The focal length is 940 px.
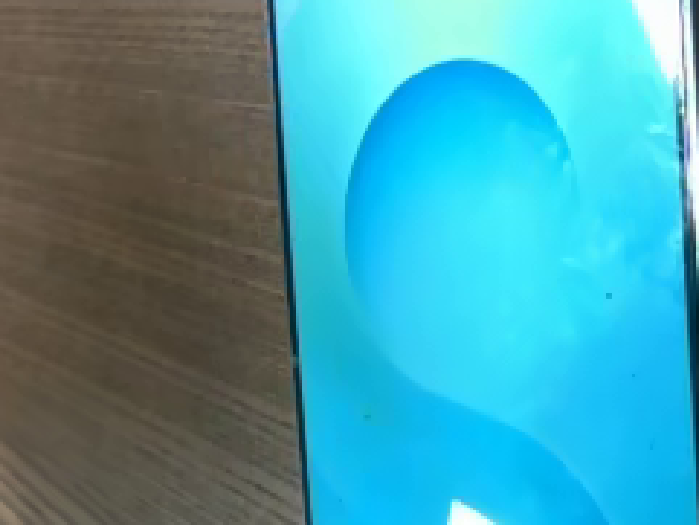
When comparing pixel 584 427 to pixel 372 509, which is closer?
pixel 584 427

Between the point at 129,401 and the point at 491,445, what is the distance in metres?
0.102

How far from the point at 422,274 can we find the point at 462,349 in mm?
12

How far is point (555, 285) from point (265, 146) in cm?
7.0

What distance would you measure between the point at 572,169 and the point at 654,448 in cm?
3.1

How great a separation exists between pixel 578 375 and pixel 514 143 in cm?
2.8

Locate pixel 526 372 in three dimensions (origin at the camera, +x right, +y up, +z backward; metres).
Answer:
(0.021, -0.013, -0.106)

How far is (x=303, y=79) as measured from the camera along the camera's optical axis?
0.456 ft

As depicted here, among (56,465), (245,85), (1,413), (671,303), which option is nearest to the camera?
(671,303)

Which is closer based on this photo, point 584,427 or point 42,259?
point 584,427

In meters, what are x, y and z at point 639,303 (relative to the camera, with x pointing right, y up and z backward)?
(0.030, -0.004, -0.095)

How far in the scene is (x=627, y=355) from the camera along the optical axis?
0.096m

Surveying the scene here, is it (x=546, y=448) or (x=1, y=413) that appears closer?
(x=546, y=448)

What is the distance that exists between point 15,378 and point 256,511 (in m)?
0.093

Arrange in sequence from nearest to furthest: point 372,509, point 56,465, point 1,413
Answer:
1. point 372,509
2. point 56,465
3. point 1,413

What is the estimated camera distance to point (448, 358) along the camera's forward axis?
116 millimetres

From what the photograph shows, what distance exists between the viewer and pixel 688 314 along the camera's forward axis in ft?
0.300

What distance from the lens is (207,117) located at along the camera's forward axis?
0.562 feet

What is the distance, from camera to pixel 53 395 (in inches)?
8.57

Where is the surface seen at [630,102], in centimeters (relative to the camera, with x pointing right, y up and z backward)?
(2.9, 1.7, -9.6)

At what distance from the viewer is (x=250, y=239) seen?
6.41 inches

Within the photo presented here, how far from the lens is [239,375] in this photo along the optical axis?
6.52 inches

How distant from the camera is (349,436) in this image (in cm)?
13.1
